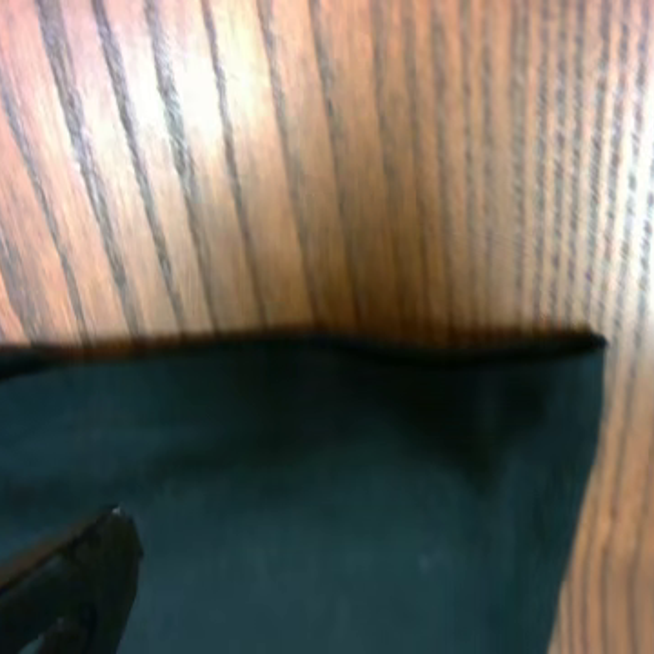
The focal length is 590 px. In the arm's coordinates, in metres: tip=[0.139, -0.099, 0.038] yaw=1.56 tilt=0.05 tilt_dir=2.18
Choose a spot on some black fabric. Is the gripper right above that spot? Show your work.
Black fabric: at (346, 478)
Going straight down, the gripper lands at: (403, 391)
Offset right in the picture ≈ -0.015 m
Offset up in the picture ≈ -0.025 m
Picture right, in the arm's axes = (cos(yaw), sin(yaw)) = (cos(1.56), sin(1.56)) = (0.011, 1.000)
Picture up, in the arm's axes = (-sin(yaw), cos(yaw)) = (-1.000, 0.011)
Move = offset right × picture right + offset up × picture up = -0.015 × (0.011, 1.000) + (-0.025) × (-1.000, 0.011) = (0.025, -0.015) m
Goal = tip + move = (0.139, -0.099) + (0.025, -0.015) = (0.164, -0.114) m
Length of the move = √(0.025² + (-0.015)²) = 0.029 m
Lined up (within 0.02 m)? 0.029 ≥ 0.02, so no
